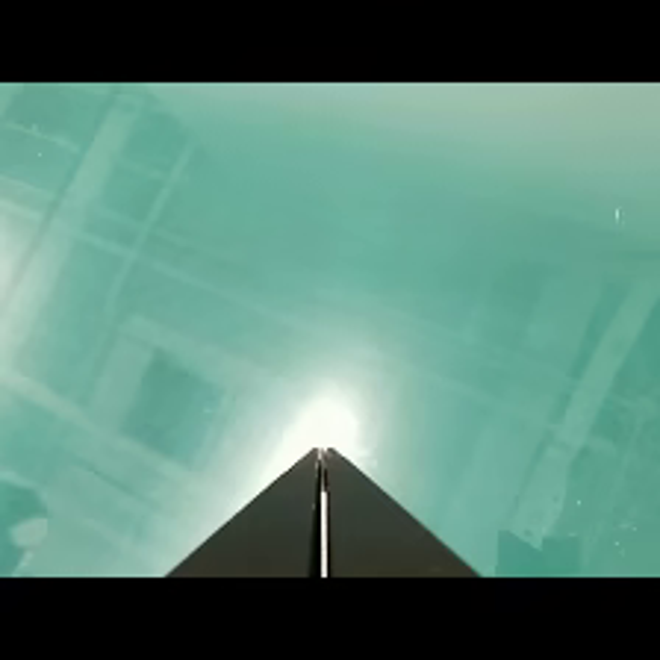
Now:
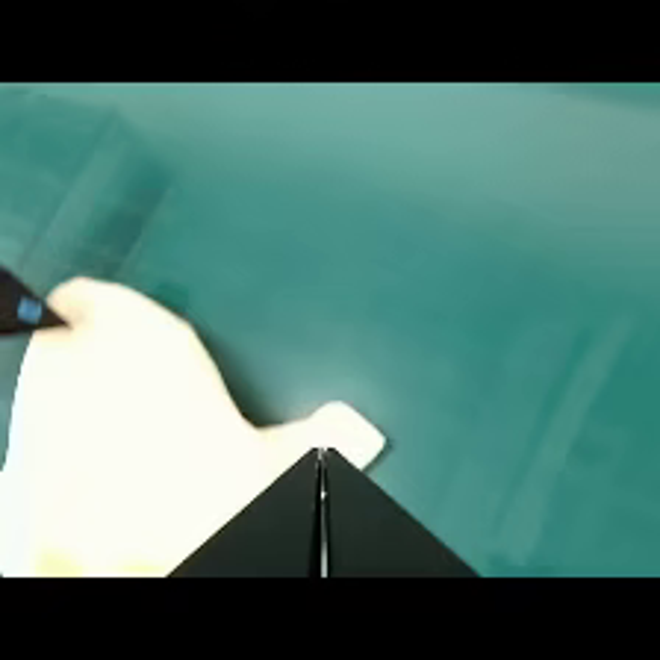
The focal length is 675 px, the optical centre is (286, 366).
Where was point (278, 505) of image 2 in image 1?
on the gripper
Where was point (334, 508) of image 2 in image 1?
on the gripper
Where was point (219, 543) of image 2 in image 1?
on the gripper
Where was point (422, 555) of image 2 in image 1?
on the gripper
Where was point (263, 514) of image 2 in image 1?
on the gripper
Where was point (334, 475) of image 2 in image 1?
on the gripper
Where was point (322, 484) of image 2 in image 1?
on the gripper
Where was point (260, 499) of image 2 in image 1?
on the gripper
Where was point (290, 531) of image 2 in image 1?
on the gripper
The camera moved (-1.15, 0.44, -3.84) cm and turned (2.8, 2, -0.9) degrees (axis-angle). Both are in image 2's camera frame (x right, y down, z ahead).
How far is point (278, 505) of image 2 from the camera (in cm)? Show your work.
In image 1: it moves with the camera, so can't triangulate
Estimated depth ≈ 13.0 cm
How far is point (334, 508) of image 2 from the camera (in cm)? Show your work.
In image 1: it moves with the camera, so can't triangulate
Estimated depth ≈ 13.0 cm
